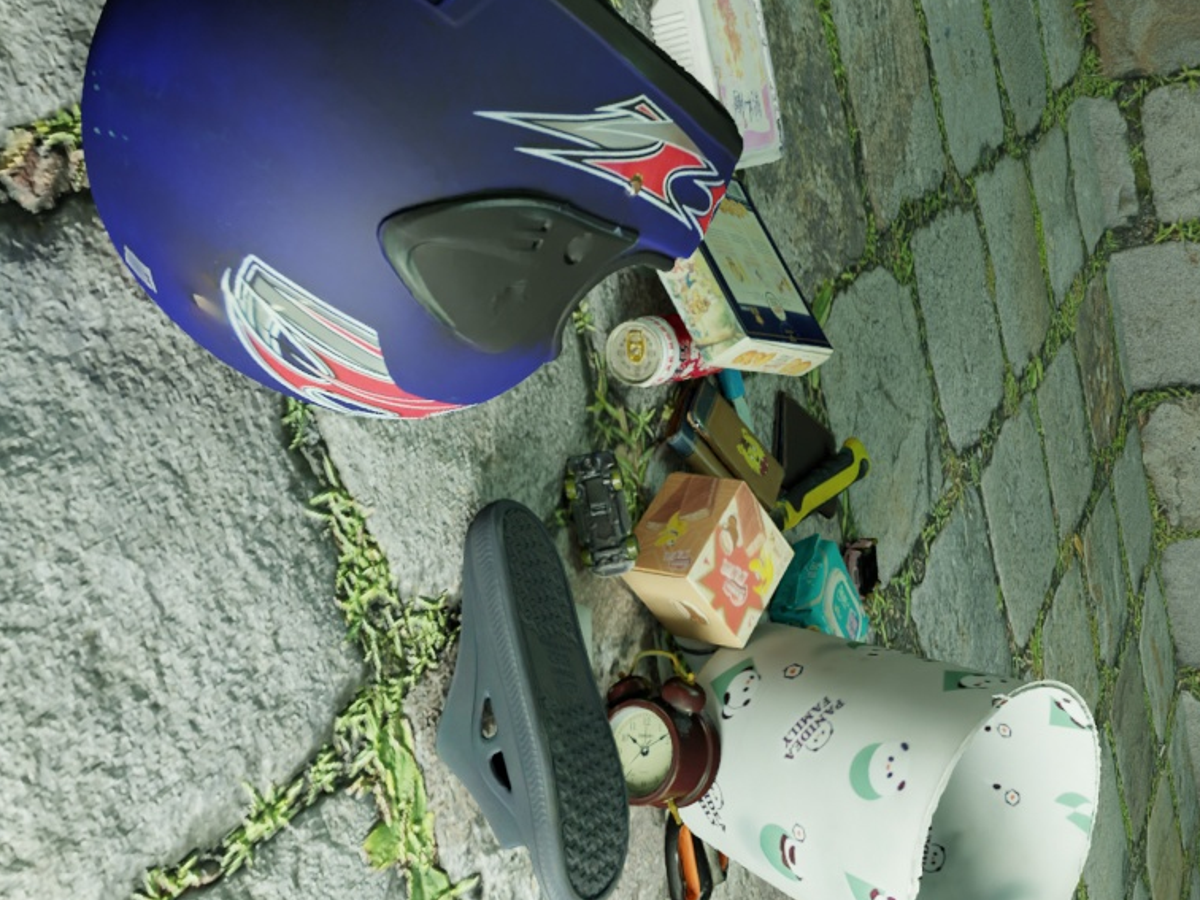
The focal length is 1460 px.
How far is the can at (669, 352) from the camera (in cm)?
115.4
